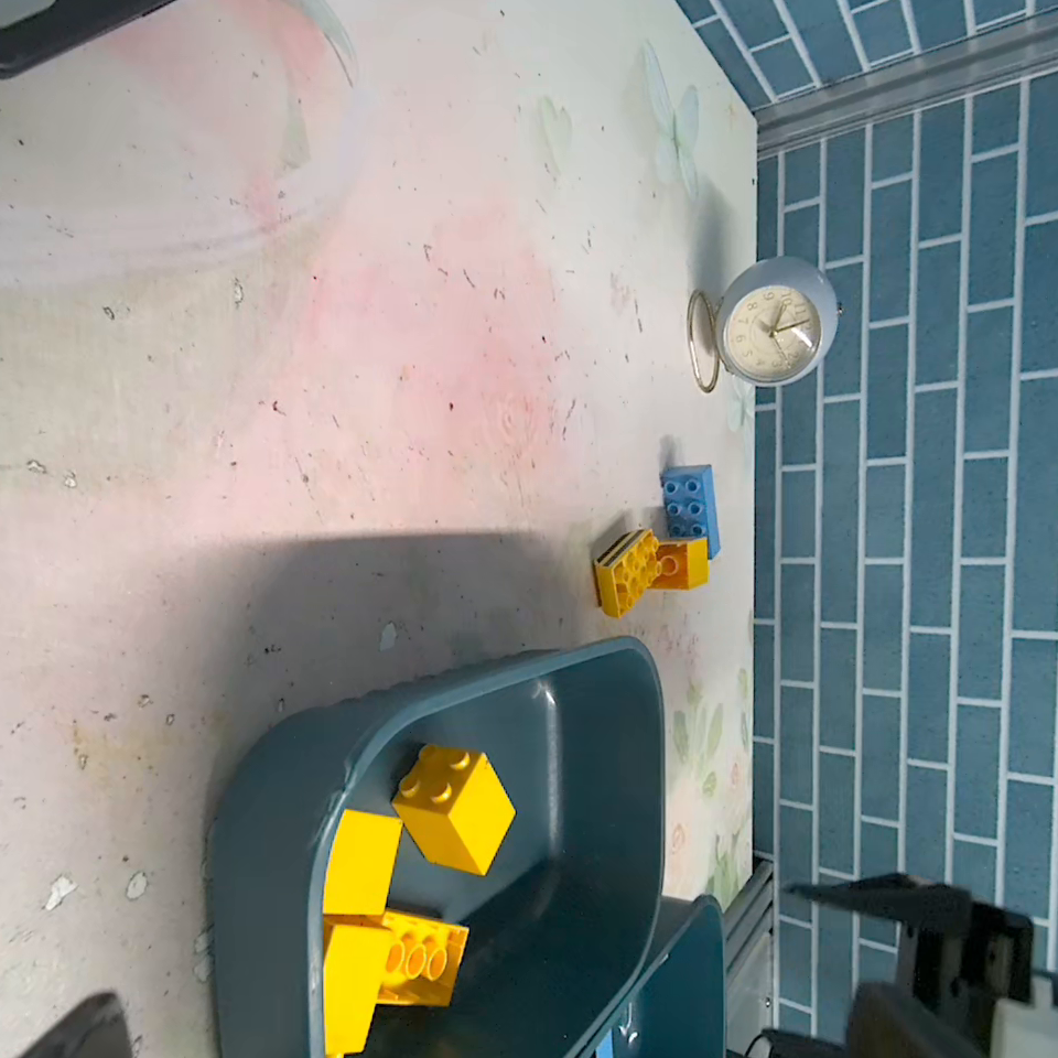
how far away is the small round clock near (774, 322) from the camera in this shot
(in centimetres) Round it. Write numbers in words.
fifty-eight centimetres

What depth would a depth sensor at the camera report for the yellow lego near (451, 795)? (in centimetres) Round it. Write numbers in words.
thirty centimetres

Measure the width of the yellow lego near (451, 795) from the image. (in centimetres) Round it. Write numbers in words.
five centimetres

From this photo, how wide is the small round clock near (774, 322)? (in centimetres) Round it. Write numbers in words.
nine centimetres

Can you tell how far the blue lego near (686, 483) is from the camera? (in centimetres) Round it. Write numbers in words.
fifty-five centimetres

